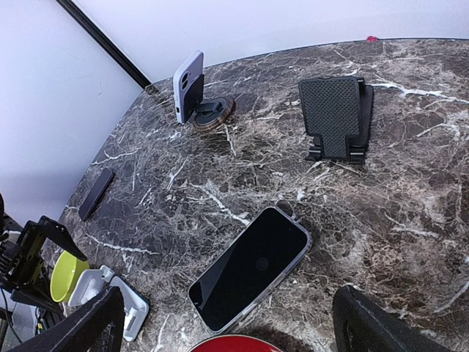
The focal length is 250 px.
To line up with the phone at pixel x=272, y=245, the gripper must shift right.
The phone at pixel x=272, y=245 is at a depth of 0.25 meters.
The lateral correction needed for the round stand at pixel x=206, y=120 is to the left.
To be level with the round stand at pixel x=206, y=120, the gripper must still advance 0.40 meters.
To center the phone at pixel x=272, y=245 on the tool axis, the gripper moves 0.05 meters right and 0.09 meters down.
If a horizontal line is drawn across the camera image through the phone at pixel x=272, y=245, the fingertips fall below it.
